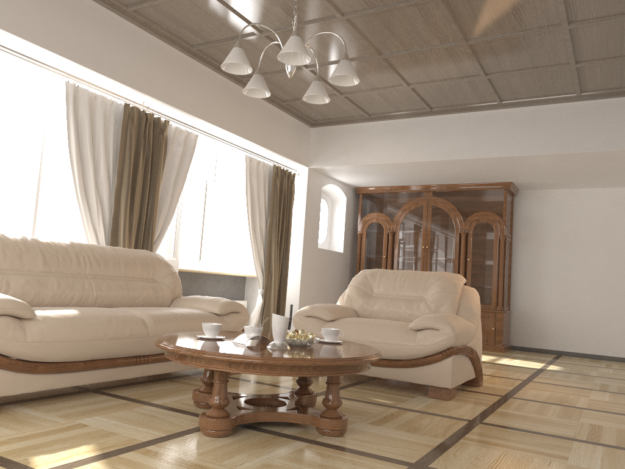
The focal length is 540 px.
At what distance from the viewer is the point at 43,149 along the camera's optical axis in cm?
433

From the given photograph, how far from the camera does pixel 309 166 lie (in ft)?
24.1

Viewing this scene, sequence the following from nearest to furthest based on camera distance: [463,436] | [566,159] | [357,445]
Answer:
[357,445] < [463,436] < [566,159]

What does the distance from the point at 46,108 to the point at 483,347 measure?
593 cm

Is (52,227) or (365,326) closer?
(365,326)

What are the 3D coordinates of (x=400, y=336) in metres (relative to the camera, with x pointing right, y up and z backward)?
(0.62, -0.72, -3.81)

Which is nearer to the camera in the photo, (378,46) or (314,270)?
(378,46)

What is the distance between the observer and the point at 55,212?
5227 millimetres

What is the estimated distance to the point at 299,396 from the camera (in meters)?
3.02

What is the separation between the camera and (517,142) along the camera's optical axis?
6.04 m

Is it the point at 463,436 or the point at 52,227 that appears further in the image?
the point at 52,227

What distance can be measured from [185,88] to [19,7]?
1683 mm

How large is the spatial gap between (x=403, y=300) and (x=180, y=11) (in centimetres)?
302

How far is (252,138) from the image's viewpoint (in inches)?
246

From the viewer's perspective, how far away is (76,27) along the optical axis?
4.21 m

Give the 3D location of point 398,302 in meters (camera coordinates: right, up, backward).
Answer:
(0.70, -0.55, -4.41)

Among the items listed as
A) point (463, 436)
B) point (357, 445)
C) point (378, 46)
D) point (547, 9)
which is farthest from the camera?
point (378, 46)

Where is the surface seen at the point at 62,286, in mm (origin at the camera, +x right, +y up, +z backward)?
(-1559, -325, -3375)

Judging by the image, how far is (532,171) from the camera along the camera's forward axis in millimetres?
6696

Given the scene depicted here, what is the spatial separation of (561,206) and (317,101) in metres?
5.53

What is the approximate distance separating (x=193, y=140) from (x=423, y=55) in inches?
96.3

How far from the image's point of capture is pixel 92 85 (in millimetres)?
4473

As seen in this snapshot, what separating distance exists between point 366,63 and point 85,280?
10.9 ft
